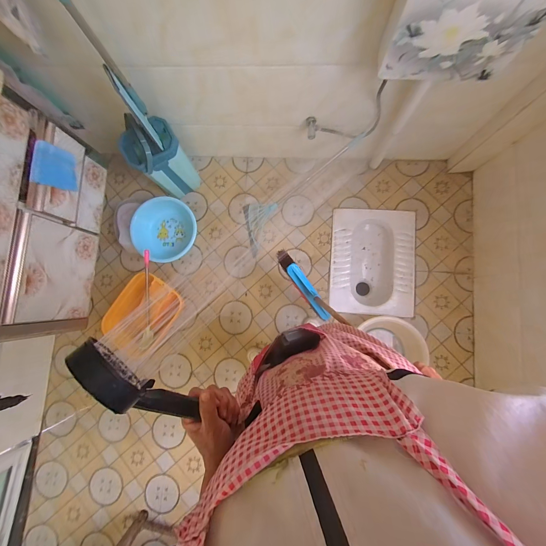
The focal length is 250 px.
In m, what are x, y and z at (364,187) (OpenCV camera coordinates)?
(0.502, -0.470, 1.375)

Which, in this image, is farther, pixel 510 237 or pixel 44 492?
pixel 44 492

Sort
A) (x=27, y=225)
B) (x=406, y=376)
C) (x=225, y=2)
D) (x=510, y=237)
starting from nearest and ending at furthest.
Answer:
(x=406, y=376)
(x=225, y=2)
(x=27, y=225)
(x=510, y=237)

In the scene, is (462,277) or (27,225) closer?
(27,225)

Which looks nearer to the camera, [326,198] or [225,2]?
[225,2]

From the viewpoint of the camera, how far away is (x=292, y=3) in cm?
66.8

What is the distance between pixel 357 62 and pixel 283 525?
3.713 ft

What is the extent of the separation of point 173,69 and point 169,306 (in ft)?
3.372

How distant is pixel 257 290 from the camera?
4.478 feet

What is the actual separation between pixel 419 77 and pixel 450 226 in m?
0.829

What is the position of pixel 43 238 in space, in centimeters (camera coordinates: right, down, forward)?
(-76.7, -11.6, 84.1)

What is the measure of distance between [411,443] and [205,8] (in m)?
1.056

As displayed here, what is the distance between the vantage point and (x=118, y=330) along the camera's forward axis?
4.032 ft

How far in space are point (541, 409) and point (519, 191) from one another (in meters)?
1.324

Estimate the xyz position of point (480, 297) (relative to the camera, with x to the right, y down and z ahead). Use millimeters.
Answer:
(1017, 121, 1232)

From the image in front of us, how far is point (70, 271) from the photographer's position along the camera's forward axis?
965 mm

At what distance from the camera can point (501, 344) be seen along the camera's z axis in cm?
110.0

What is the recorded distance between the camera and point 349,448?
201 mm

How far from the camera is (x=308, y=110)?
1094 mm

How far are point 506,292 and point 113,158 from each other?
2.080 m

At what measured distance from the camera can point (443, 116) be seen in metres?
1.088

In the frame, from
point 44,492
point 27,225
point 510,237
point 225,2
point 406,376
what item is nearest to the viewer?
point 406,376

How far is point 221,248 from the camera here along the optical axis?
4.653ft
